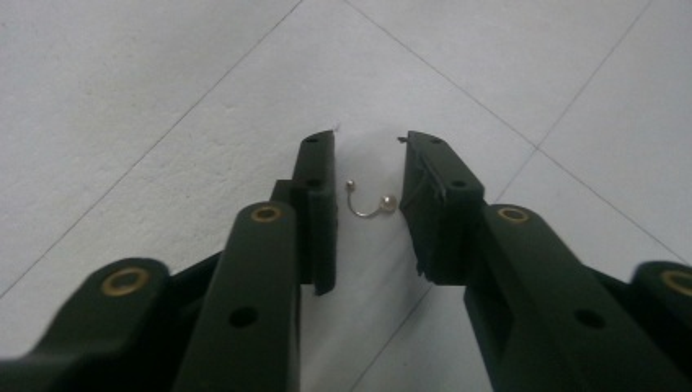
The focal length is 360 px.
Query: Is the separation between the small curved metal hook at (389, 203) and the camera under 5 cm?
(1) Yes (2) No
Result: 2
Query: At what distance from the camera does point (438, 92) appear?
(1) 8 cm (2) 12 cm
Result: 2
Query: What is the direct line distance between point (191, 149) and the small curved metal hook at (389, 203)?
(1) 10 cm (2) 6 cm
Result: 2
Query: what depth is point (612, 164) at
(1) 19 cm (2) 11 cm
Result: 2
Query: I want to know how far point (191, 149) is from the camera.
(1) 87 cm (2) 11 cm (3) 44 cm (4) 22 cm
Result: 2
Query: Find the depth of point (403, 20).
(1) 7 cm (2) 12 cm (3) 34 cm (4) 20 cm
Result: 2
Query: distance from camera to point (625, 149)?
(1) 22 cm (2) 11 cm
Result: 2
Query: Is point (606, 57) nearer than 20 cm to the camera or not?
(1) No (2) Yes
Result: 2
